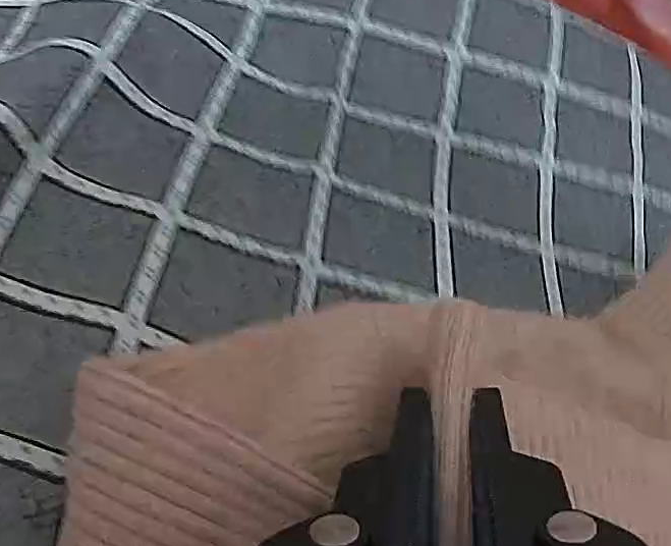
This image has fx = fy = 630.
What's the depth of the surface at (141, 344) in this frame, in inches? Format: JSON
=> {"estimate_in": 5.6}
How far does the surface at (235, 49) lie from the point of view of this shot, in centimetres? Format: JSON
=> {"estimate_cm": 22.3}
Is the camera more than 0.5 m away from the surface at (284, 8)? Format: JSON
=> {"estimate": false}
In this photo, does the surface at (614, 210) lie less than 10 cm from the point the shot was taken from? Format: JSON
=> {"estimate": false}
